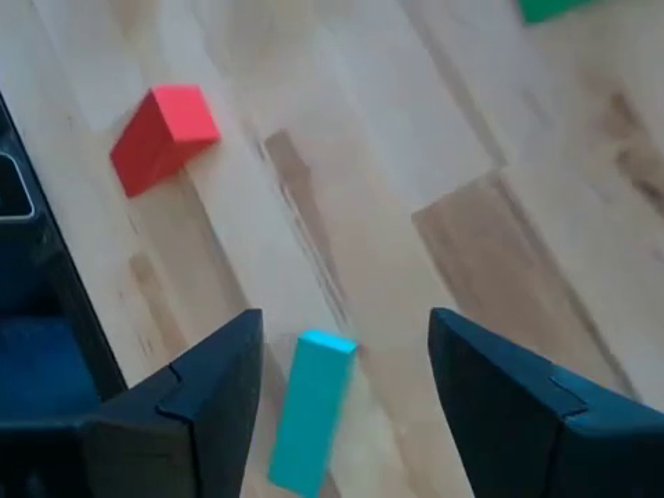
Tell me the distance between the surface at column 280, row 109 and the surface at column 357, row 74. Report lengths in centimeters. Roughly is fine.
4cm

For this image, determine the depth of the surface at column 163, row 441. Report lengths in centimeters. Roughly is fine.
5cm

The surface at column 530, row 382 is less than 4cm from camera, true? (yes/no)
no

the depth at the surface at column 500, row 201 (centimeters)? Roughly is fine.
18cm

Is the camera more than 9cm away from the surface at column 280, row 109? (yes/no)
yes

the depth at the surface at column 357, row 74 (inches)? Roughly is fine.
8in

